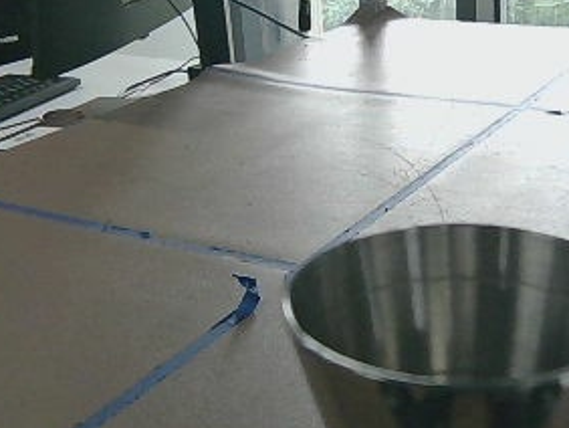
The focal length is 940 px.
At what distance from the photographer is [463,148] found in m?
0.829

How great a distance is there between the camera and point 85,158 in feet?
2.863

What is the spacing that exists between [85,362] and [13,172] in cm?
35.6

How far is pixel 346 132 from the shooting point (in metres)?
0.898

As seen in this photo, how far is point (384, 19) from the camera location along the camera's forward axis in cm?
139.4

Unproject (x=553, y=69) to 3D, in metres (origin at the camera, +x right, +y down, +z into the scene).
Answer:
(0.315, -0.168, 1.066)

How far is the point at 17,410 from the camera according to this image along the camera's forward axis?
1.647 ft

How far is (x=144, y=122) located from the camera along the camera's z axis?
3.188ft

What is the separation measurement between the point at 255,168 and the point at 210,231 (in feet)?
0.438

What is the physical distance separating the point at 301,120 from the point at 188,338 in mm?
427

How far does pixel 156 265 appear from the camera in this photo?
65.0cm

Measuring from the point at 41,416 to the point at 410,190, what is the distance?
1.145 ft

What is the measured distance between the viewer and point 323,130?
0.910 m

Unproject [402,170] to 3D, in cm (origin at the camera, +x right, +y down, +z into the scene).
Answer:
(9.9, -3.6, 78.5)

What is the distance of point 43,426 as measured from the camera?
48.6 cm

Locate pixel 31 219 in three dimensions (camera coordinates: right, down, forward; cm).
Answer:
(-19.2, 0.3, 74.7)
